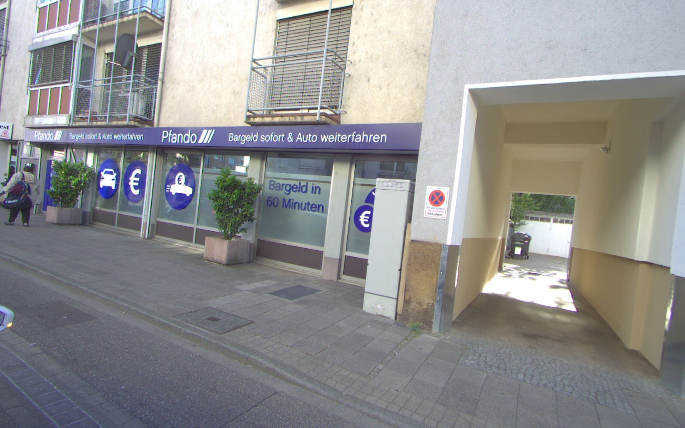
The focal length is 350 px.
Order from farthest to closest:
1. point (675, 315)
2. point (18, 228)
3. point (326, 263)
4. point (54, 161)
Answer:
1. point (54, 161)
2. point (18, 228)
3. point (326, 263)
4. point (675, 315)

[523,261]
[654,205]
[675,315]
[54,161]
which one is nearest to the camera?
[675,315]

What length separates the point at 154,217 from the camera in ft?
31.8

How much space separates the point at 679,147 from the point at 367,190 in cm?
440

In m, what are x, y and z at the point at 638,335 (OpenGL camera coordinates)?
(4.11, -1.51, -4.91)

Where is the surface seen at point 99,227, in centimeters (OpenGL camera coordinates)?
(-758, -12, -1092)

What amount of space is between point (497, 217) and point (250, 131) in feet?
23.0

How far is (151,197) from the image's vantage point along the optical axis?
378 inches

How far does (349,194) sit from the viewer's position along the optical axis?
273 inches

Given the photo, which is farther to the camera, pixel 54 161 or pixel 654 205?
pixel 54 161

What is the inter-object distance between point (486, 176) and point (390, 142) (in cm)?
224

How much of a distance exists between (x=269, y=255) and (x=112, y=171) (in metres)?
6.61

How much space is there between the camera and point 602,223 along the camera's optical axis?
7.71 m

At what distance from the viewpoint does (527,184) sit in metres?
13.3

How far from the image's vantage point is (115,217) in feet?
34.8

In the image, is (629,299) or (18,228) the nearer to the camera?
(629,299)

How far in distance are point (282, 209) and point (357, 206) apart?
1.93 meters

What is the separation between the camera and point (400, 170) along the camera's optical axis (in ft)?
28.3

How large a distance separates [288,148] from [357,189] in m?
1.58

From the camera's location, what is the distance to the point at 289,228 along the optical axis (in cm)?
921

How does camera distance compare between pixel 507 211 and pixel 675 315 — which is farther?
pixel 507 211

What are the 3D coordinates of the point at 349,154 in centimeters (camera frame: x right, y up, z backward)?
(11, 128, -675)

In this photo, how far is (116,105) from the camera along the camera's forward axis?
966 centimetres
